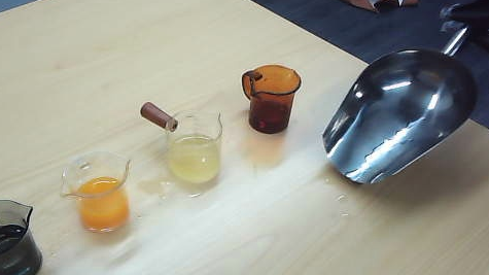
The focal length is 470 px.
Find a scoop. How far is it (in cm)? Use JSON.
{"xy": [412, 97], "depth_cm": 50.0}
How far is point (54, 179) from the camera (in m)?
0.509
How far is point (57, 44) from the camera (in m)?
0.693
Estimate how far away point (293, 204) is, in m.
0.487
